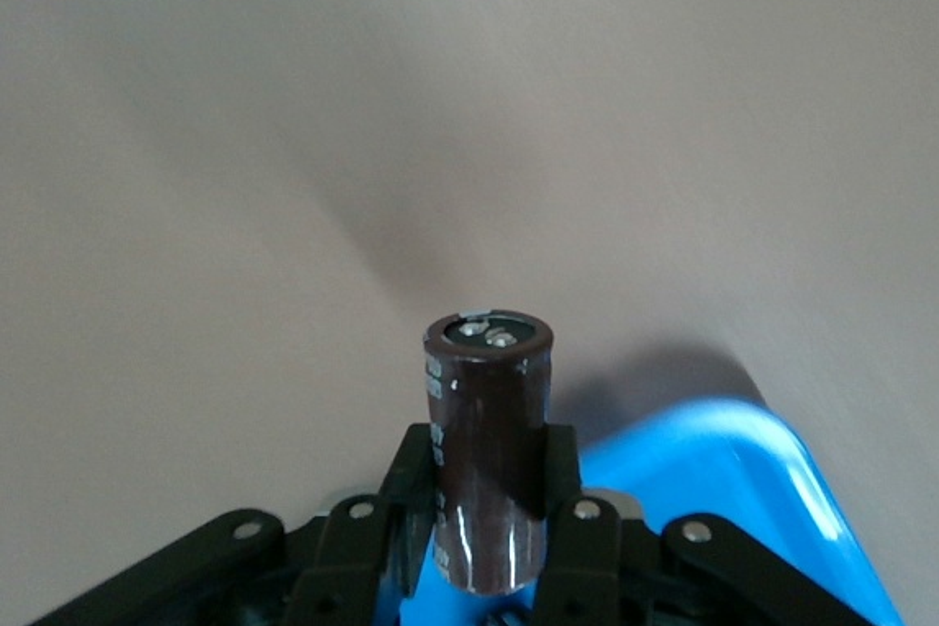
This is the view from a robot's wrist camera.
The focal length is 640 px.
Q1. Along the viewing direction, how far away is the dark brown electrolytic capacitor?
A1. 13.4 centimetres from the camera.

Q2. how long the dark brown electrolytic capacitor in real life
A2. It measures roughly 6.5 centimetres.

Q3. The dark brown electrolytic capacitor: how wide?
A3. Close to 2.4 centimetres.

